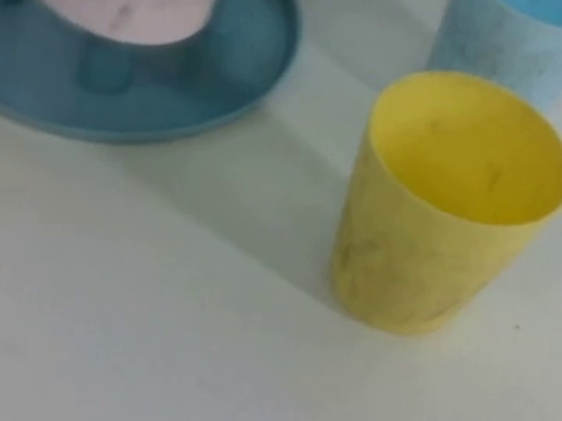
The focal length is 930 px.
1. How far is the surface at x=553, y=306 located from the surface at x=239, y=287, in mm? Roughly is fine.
~139mm
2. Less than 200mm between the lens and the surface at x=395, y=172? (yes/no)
no
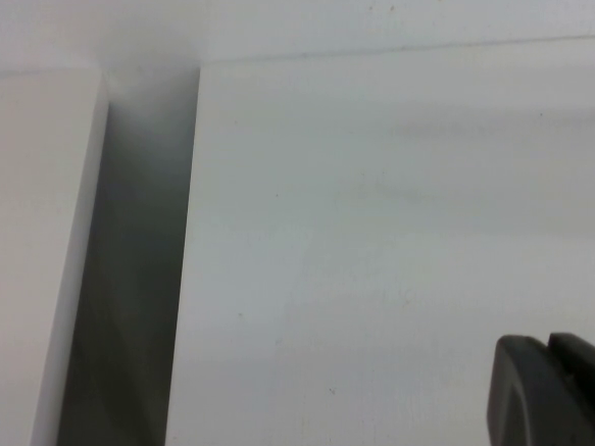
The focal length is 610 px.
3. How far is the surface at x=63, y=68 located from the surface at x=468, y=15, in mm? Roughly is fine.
~336mm
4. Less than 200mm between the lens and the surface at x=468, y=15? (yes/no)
no
